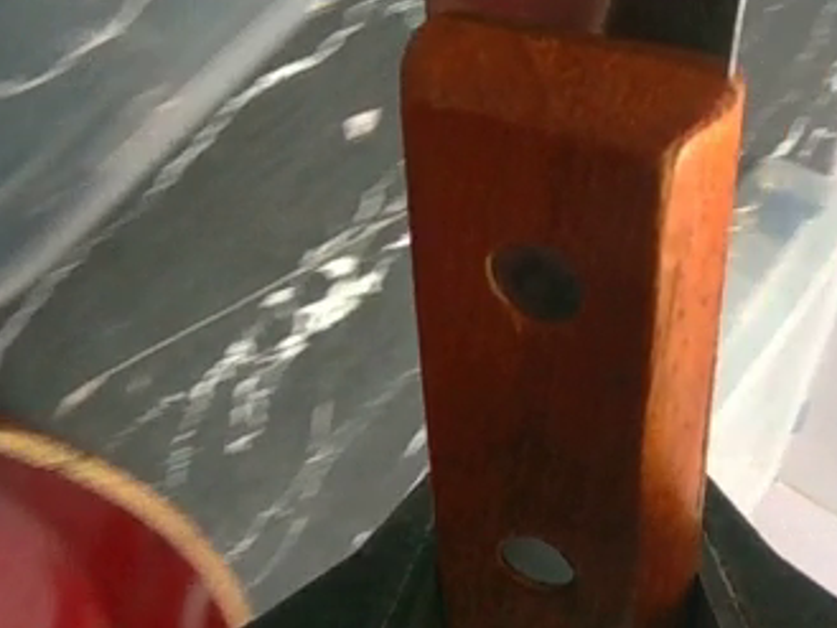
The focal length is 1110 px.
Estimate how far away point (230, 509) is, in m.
0.20
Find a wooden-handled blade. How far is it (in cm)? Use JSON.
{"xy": [568, 125], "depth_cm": 7.7}
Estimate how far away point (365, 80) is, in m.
0.18
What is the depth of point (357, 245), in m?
0.20
